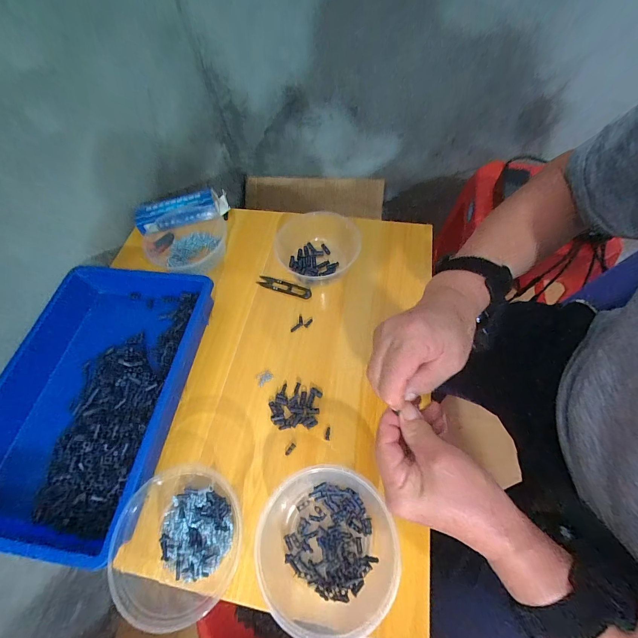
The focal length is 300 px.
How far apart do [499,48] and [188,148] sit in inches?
29.95

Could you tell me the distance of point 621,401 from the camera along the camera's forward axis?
0.853ft

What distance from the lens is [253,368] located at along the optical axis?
1.491 feet

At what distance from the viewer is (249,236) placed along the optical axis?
0.588 meters

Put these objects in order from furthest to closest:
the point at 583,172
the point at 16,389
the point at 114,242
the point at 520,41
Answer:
the point at 520,41
the point at 114,242
the point at 16,389
the point at 583,172

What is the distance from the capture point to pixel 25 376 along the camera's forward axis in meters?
0.425

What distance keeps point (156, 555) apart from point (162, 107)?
848 millimetres

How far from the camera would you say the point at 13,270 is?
421 millimetres

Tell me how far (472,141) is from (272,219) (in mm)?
655

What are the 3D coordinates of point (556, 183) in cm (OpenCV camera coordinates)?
(25.1, -14.3, 31.9)

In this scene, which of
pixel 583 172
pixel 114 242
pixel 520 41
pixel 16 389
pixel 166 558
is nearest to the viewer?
pixel 583 172

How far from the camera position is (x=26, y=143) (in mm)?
411

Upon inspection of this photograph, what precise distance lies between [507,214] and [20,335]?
2.185 feet

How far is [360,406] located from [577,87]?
0.908m

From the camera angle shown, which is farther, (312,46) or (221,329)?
(312,46)

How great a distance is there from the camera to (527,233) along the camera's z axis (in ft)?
1.073

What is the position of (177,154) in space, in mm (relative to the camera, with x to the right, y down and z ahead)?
(-359, -417, 770)

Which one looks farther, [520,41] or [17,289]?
[520,41]

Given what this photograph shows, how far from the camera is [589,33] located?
63.5cm

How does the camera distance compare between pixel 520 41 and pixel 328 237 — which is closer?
pixel 328 237

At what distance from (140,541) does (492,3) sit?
3.475 ft

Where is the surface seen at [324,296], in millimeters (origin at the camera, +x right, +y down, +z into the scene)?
(10, -39, 516)

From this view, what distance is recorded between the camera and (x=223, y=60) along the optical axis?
634 mm
